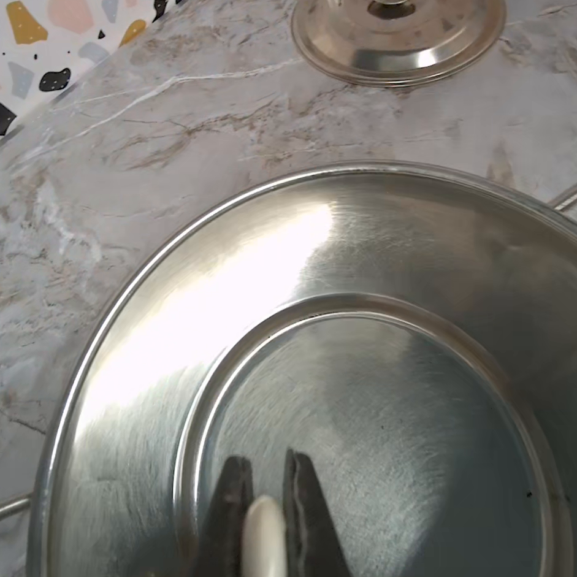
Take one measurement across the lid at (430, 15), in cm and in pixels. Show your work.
Actual span: about 26.0 cm
Edge pixels: (293, 31), (505, 7)
Apparent span = sqrt((505 - 293)^2 + (31 - 7)^2) = 213 px
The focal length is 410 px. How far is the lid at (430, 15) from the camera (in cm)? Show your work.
Depth = focal length * actual span / apparent span = 410 * 26.0 / 213 = 50.0 cm
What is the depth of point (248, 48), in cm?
54.5
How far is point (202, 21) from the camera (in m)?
0.592
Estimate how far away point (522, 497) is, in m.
0.272
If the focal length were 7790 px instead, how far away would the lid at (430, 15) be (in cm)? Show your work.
Depth = focal length * actual span / apparent span = 7790 * 26.0 / 213 = 950.9 cm
